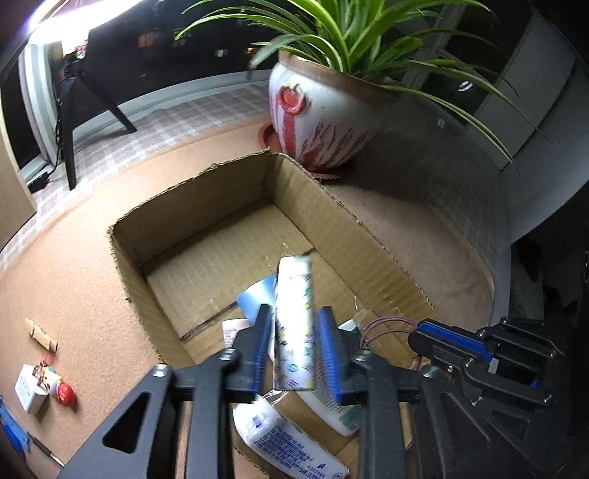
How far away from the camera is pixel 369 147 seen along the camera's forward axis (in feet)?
1.243

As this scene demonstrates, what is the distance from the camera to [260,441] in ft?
0.270

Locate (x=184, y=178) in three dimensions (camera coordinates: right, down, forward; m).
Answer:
(-0.133, -0.088, 0.240)

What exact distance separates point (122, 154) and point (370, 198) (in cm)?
37.4

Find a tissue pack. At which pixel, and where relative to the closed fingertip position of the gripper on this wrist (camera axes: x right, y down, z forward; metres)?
[291,442], offset (-0.002, 0.064, -0.044)

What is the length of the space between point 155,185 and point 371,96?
0.837 feet

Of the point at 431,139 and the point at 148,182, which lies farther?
the point at 431,139

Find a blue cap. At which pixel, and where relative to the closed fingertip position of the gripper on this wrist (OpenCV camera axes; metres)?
(258,295), offset (-0.028, -0.001, 0.038)

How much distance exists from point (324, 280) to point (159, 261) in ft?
0.514

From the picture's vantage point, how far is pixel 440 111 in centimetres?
94.4

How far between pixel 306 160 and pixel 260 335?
0.235 metres

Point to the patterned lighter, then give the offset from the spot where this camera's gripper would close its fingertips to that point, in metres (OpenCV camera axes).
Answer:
[295,324], offset (0.000, 0.004, -0.016)

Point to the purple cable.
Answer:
(392, 318)

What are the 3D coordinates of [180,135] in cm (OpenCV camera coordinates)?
(-17.6, -17.8, 28.4)

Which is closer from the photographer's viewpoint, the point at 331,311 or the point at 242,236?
the point at 331,311

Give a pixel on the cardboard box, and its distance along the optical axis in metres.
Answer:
(206,192), 0.181 metres

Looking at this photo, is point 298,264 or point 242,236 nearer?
point 298,264

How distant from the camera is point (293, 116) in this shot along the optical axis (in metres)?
0.208

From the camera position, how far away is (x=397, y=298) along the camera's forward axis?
0.598 feet

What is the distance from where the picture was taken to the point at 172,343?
0.133 metres

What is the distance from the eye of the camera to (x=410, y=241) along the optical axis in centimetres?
28.1

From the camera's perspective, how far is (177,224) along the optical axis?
0.587ft
